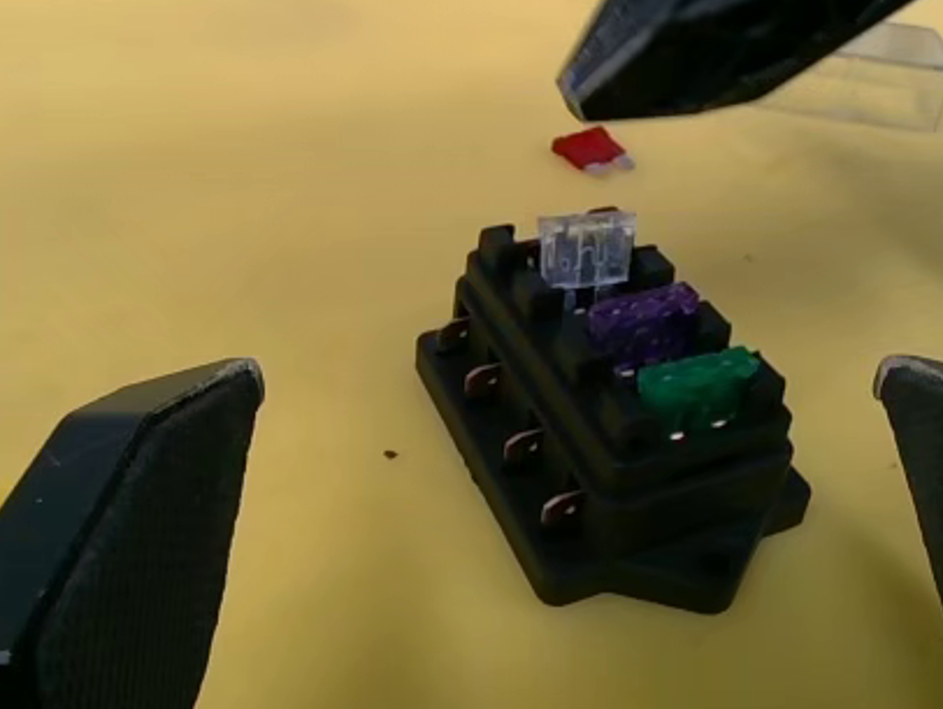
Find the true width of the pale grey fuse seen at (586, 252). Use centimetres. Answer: 1.7 centimetres
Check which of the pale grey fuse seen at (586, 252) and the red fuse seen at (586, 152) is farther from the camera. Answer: the red fuse
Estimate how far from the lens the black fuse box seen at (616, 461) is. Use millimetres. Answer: 140 millimetres
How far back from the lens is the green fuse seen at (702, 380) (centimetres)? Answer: 14.2 centimetres
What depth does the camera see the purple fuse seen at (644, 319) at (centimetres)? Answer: 15.3 centimetres
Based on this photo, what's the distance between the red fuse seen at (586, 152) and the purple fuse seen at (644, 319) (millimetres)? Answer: 121 millimetres
